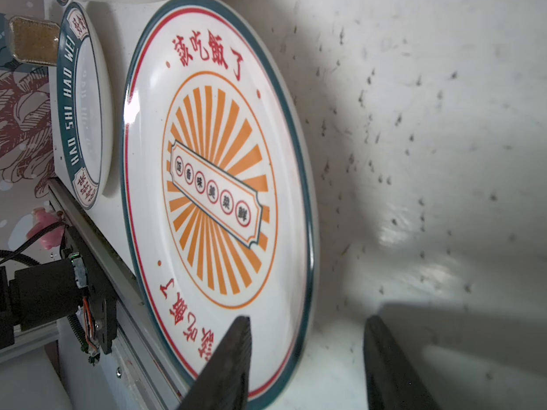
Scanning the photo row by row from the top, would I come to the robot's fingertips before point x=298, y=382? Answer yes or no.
Yes
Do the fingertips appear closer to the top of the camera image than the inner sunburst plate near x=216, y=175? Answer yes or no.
No
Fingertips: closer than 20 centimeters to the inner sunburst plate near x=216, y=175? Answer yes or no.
Yes
